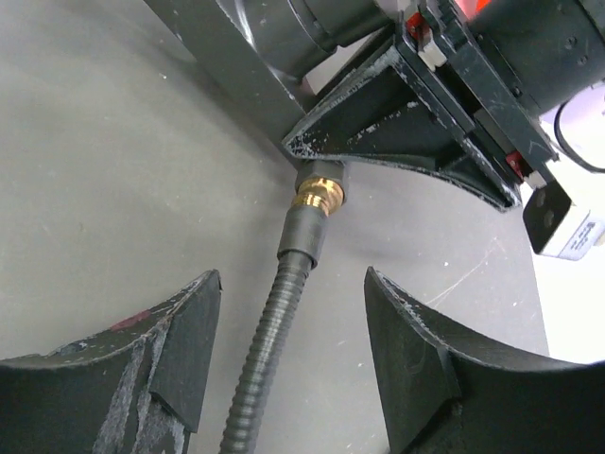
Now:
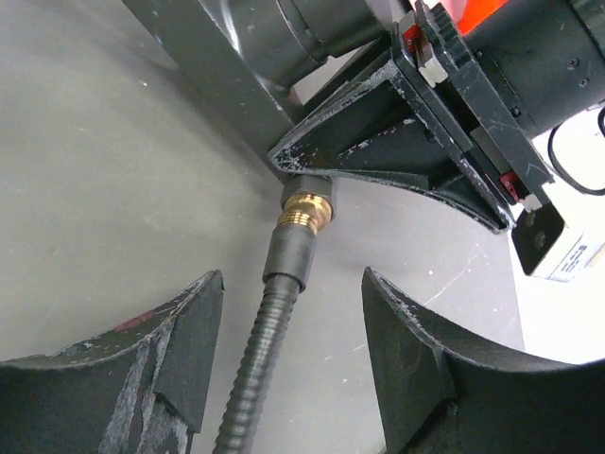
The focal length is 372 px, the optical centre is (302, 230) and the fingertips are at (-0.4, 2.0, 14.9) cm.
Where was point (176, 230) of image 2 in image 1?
[195, 214]
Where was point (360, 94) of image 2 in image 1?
[365, 80]
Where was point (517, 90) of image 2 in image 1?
[517, 70]
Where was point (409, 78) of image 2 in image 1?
[411, 62]
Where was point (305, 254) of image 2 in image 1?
[317, 233]
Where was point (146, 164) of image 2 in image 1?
[167, 151]
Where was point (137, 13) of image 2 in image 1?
[158, 12]
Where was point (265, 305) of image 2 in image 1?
[279, 279]
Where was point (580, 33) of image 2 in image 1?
[577, 13]
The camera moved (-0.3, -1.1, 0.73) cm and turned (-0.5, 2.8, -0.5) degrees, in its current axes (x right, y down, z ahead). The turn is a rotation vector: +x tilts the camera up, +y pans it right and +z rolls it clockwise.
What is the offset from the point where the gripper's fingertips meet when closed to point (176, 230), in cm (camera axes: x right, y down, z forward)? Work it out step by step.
Same point in image 1: (195, 214)
Lens distortion: small
With the camera's turn undone = (195, 214) rotated by (0.5, -2.8, 0.5) degrees = (175, 209)
Shift in y = 209 − 230 = -21 px
Pixels from centre = 209 − 230 = -21 px
Depth = (focal length × move down − pixels from centre × move ahead) / shift = (372 × (-1.1) − (-21) × 0.73) / (-21) = (-409.2 − (-15.33)) / (-21) = -393.87 / (-21) = 18.8 cm
Right of the camera = (x − centre x) × depth / focal length = (176 − 302) × 18.8 / 372 = -6.4 cm
Down from the camera = (y − centre y) × depth / focal length = (230 − 230) × 18.8 / 372 = 0.0 cm
Offset = (right, down, depth) − fingertips = (-6.4, 0.0, 18.8) − (-0.4, 2.0, 14.9) = (-6.0, -2.0, 3.9) cm
Would closing now pinch that exact spot? no
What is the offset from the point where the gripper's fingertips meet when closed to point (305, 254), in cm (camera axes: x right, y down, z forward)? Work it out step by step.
Same point in image 1: (317, 233)
Lens distortion: small
With the camera's turn undone = (317, 233) rotated by (0.5, -2.8, 0.5) degrees = (299, 230)
Shift in y = 230 − 254 = -24 px
Pixels from centre = 230 − 230 = 0 px
Depth = (focal length × move down − pixels from centre × move ahead) / shift = (372 × (-1.1) − 0 × 0.73) / (-24) = (-409.2 − 0) / (-24) = -409.2 / (-24) = 17.1 cm
Right of the camera = (x − centre x) × depth / focal length = (305 − 302) × 17.1 / 372 = 0.1 cm
Down from the camera = (y − centre y) × depth / focal length = (254 − 230) × 17.1 / 372 = 1.1 cm
Offset = (right, down, depth) − fingertips = (0.1, 1.1, 17.1) − (-0.4, 2.0, 14.9) = (0.5, -0.9, 2.2) cm
Would closing now pinch that exact spot? no
